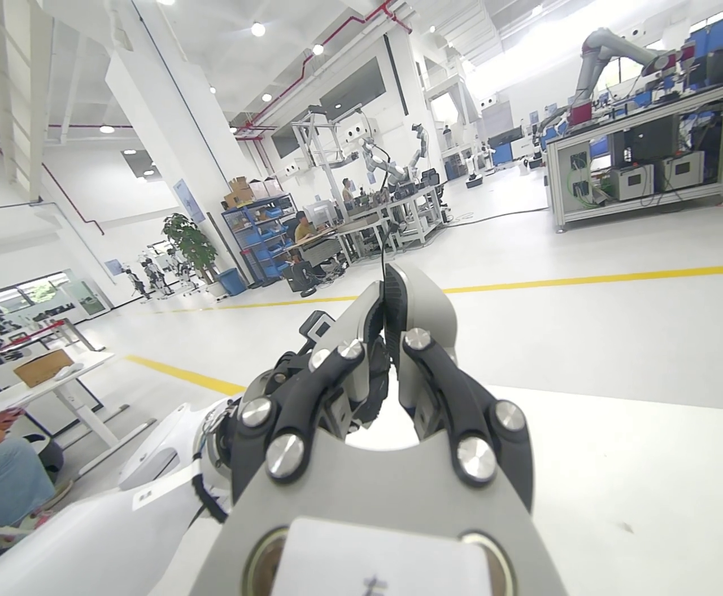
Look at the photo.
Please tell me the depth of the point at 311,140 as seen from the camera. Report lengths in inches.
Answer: Approx. 161.0 inches.
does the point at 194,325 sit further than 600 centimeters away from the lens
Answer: Nope.
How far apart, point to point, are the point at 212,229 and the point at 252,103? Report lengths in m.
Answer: Approx. 3.894 meters.
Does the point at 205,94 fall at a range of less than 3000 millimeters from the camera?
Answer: Nope.
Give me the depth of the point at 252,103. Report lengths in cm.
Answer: Approx. 631.9 centimeters.
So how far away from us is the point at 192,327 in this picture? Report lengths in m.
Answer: Approx. 4.081 meters.
